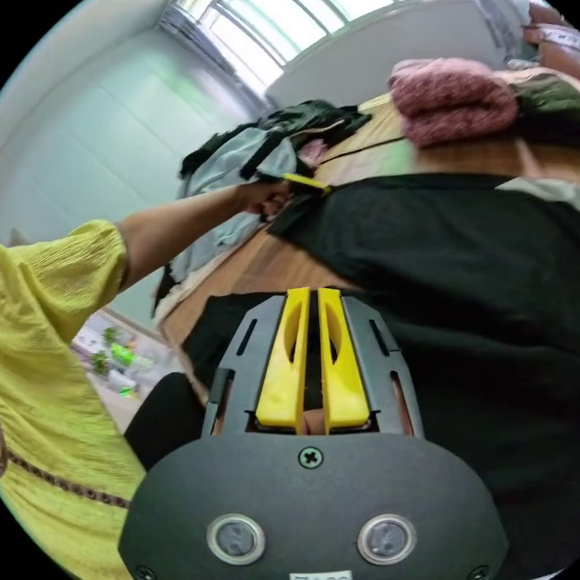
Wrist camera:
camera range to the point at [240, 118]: 258 centimetres
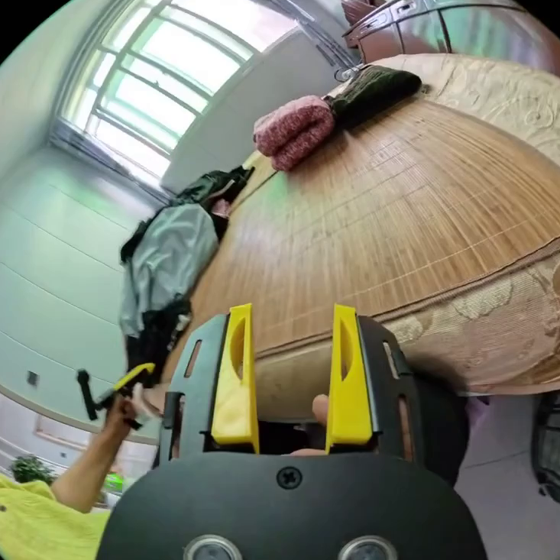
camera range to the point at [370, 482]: 3 centimetres
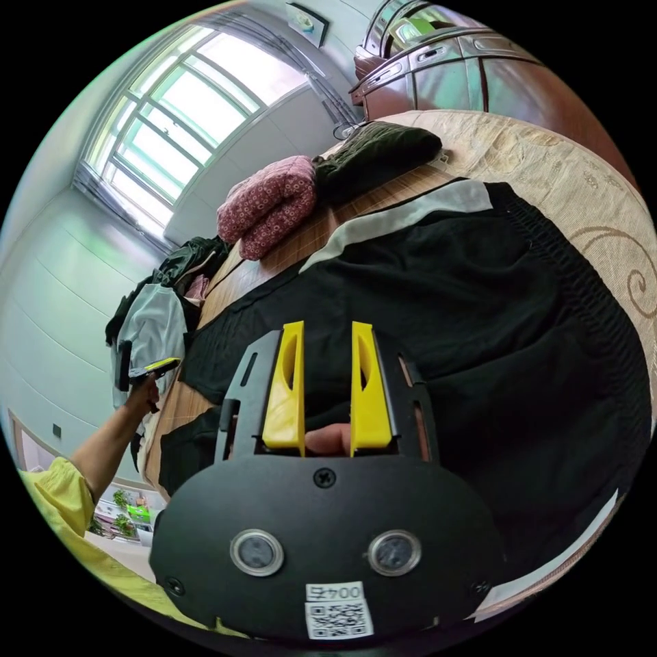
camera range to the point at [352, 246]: 30 centimetres
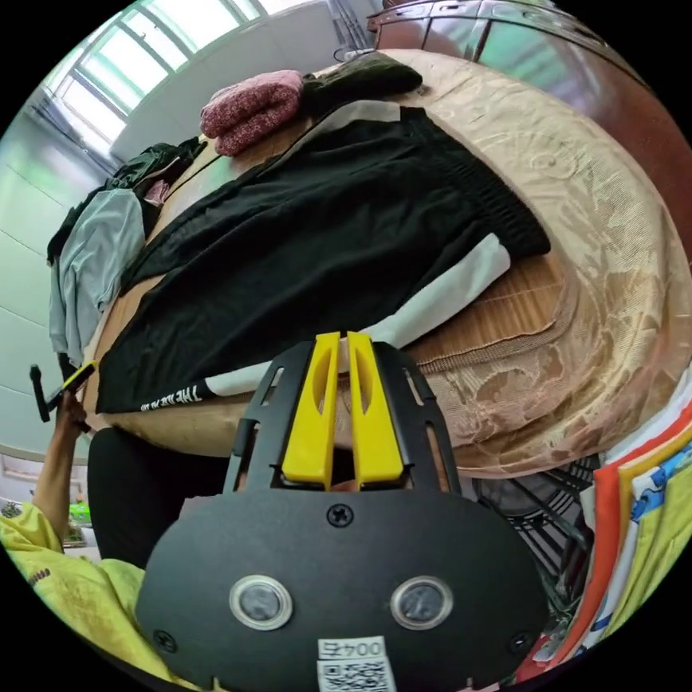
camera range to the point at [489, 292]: 19 centimetres
